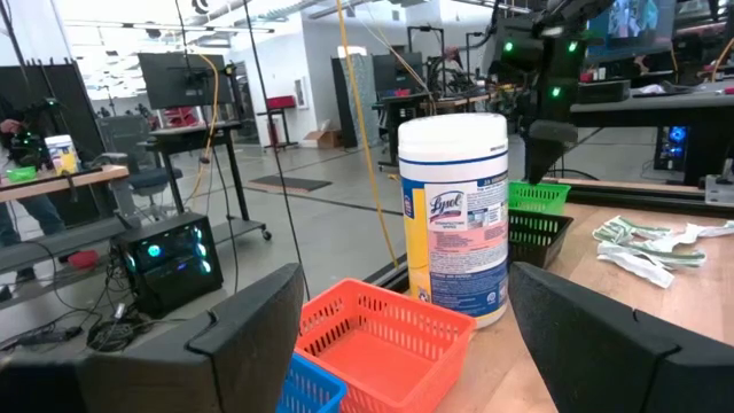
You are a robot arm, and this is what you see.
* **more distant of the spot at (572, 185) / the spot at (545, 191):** The spot at (572, 185)
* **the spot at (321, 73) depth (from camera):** 5718 mm
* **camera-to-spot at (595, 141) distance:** 4200 mm
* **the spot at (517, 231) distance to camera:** 557 mm
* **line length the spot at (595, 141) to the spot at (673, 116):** 3846 mm
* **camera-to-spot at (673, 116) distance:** 874 mm
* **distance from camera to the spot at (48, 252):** 1769 mm
